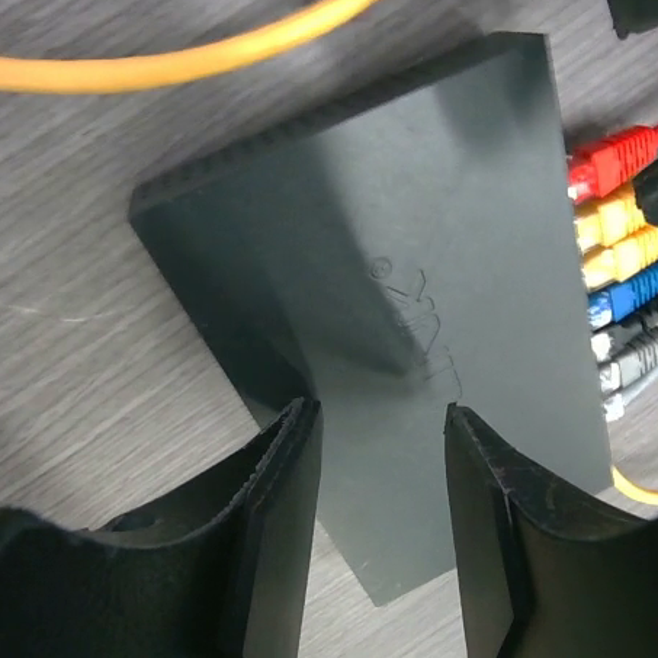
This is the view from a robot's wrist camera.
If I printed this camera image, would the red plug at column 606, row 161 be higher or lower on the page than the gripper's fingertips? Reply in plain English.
In the camera image, the red plug at column 606, row 161 appears higher than the gripper's fingertips.

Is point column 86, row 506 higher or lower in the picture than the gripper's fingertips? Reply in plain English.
In the picture, point column 86, row 506 appears lower than the gripper's fingertips.

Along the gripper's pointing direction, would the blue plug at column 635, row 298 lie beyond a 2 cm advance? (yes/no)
Yes.

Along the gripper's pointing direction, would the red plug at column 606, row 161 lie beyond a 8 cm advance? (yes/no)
No.

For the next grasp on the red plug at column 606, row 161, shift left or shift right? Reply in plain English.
Right, that's it.

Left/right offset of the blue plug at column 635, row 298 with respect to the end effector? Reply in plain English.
Probably 8.1 cm to the right.

